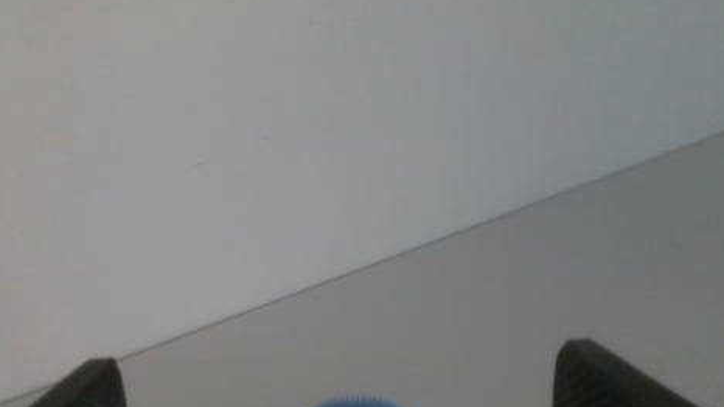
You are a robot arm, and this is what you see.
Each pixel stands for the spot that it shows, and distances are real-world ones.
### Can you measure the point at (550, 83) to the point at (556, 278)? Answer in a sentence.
It's about 13.4 cm.

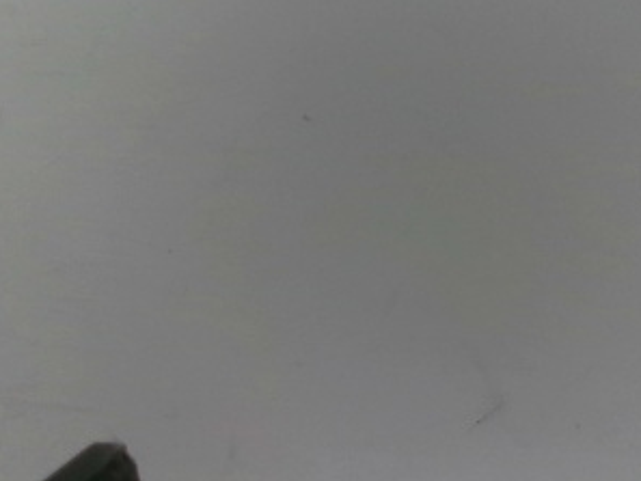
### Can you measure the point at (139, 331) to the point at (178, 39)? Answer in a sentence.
It's about 20.9 cm.

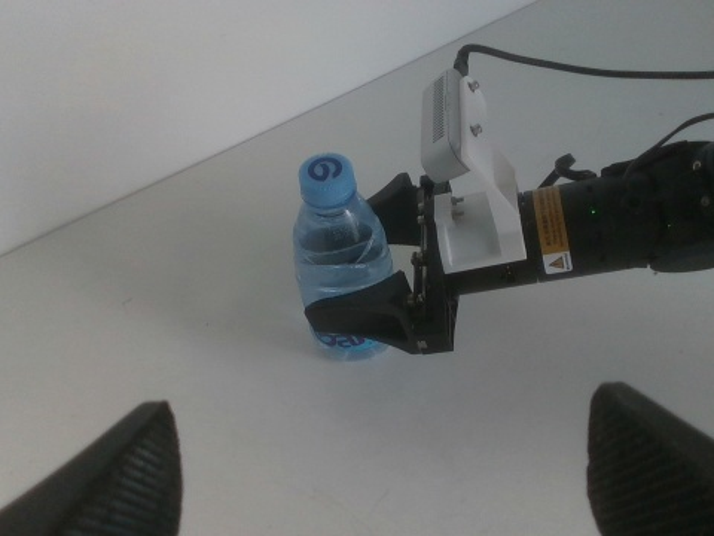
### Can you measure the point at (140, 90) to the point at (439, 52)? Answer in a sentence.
It's about 32.8 cm.

